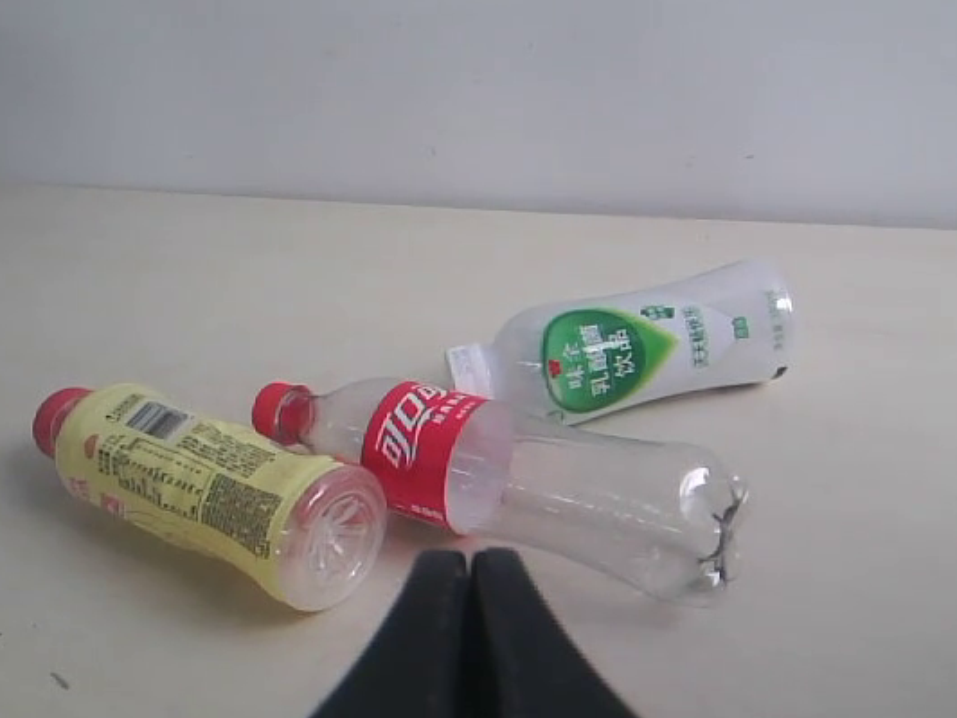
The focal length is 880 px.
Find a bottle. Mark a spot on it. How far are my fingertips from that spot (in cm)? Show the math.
Where the fingertips would meet: at (474, 616), depth ≈ 12.0 cm
Bottle: at (295, 520), depth ≈ 35.6 cm
Forward = object depth − fingertip depth = 35.6 − 12.0 = 23.6 cm
Right of the fingertips ≈ -6.8 cm
Down from the fingertips ≈ 2.8 cm
Total distance = √(forward² + right² + down²) = √(23.6² + (-6.8)² + 2.8²) = 24.7 cm
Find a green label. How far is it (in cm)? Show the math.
Location: (599, 353)
Edge pixels: (542, 361), (664, 361)
Size in the image = 664 − 542 = 122 px
True size ≈ 6.2 cm
Depth = focal length × true size ÷ size in the image = 880 × 6.2 ÷ 122 = 44.7 cm
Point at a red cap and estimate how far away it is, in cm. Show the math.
Location: (56, 407)
Edge pixels: (38, 445), (71, 388)
Size in the image = √((71 − 38)² + (445 − 388)²) = 66 px
True size ≈ 3.4 cm
Depth = focal length × true size ÷ size in the image = 880 × 3.4 ÷ 66 = 45.3 cm
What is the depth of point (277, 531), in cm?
35.3
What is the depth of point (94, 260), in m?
0.744
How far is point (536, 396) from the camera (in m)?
0.442
